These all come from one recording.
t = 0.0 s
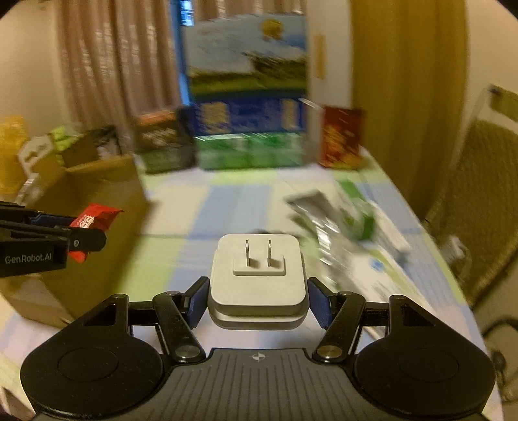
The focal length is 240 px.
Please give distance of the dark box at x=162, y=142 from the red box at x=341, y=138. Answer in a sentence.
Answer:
Going straight from the dark box at x=162, y=142 to the red box at x=341, y=138 covers 0.453 metres.
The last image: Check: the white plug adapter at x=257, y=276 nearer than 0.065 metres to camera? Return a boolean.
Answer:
False
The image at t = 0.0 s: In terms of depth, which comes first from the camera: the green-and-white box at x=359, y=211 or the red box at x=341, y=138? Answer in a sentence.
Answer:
Of the green-and-white box at x=359, y=211 and the red box at x=341, y=138, nearest the camera position is the green-and-white box.
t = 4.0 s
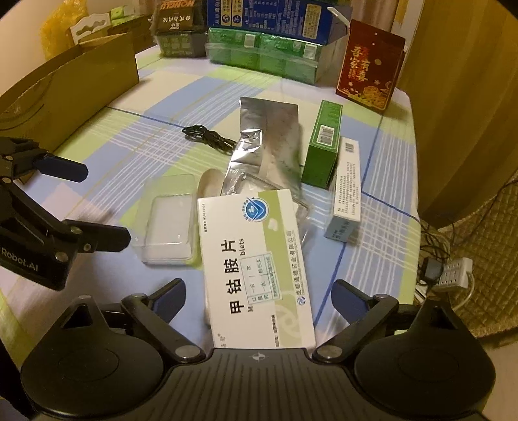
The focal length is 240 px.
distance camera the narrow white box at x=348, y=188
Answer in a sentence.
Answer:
Relative to the camera, the narrow white box at x=348, y=188 sits at a depth of 0.227 metres.
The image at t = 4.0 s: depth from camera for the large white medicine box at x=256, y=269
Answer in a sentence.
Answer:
Relative to the camera, the large white medicine box at x=256, y=269 sits at a depth of 0.167 metres.
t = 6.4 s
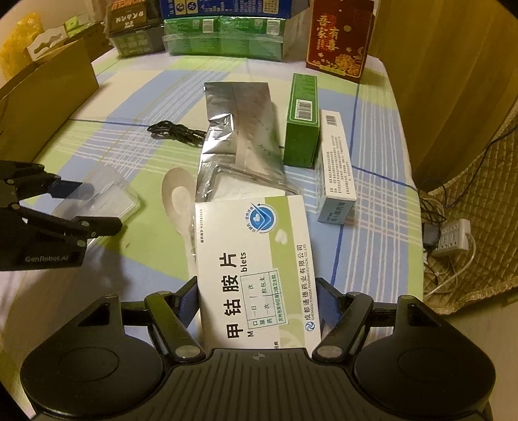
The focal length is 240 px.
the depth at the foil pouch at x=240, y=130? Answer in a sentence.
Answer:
The distance between the lens and the foil pouch at x=240, y=130 is 0.207 metres.
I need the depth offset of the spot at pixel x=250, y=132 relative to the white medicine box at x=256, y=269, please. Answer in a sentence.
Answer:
The depth gap between the white medicine box at x=256, y=269 and the farther spot at pixel x=250, y=132 is 0.084 metres.
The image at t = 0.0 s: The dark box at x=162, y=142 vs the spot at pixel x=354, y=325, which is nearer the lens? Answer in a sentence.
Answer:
Comparing how far the dark box at x=162, y=142 and the spot at pixel x=354, y=325 are from the camera, the nearer is the spot at pixel x=354, y=325.
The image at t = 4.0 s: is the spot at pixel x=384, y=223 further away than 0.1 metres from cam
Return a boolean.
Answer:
True
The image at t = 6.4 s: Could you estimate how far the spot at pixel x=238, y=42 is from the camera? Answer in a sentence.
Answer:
Along the camera's viewing axis, the spot at pixel x=238, y=42 is 0.370 metres out.
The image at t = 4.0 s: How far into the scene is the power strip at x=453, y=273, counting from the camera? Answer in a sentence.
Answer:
The camera is separated from the power strip at x=453, y=273 by 0.450 metres.
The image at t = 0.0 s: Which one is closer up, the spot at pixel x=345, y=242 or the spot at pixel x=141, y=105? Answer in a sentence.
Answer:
Depth-wise, of the spot at pixel x=345, y=242 and the spot at pixel x=141, y=105, the nearer is the spot at pixel x=345, y=242.
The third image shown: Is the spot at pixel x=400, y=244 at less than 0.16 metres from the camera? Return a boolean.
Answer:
False
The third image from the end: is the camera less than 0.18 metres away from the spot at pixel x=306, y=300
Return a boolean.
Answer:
True
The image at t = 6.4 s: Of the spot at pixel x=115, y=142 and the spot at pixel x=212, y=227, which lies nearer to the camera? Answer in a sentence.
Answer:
Between the spot at pixel x=115, y=142 and the spot at pixel x=212, y=227, the one closer to the camera is the spot at pixel x=212, y=227.
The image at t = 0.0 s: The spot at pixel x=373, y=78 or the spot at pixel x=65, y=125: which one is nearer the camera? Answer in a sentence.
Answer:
Comparing how far the spot at pixel x=373, y=78 and the spot at pixel x=65, y=125 are from the camera, the nearer is the spot at pixel x=373, y=78.
